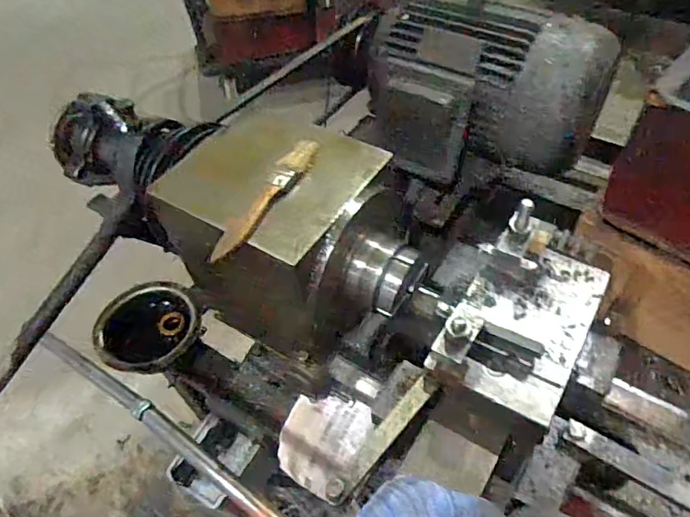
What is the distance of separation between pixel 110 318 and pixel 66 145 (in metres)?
0.22

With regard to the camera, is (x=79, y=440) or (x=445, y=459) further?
(x=79, y=440)

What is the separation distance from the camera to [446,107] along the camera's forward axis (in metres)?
0.61

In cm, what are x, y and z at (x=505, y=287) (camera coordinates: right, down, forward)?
(15.6, 2.9, 48.9)

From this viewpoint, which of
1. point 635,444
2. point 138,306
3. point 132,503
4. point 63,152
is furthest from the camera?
point 132,503

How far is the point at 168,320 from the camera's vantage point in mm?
687

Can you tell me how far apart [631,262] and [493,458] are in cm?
31.0

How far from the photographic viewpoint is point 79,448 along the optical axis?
4.576ft

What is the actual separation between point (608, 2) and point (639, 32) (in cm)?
9.5

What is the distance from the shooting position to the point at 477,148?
0.65 m

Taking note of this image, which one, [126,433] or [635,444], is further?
[126,433]

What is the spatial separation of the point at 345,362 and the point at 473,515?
0.27 metres

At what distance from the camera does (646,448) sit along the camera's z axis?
0.48 metres

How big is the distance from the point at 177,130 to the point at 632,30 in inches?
38.47

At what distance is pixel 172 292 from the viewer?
2.283 ft

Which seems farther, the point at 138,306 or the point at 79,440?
the point at 79,440

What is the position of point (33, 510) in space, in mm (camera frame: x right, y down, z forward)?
(-810, 657, 1348)

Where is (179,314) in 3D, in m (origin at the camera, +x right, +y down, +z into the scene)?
(-0.222, 0.076, 0.692)

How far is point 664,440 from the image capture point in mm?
479

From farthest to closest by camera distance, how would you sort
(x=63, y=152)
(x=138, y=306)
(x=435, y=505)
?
(x=138, y=306), (x=63, y=152), (x=435, y=505)

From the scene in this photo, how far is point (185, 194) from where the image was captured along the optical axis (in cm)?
51.8

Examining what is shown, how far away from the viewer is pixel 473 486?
16.40 inches
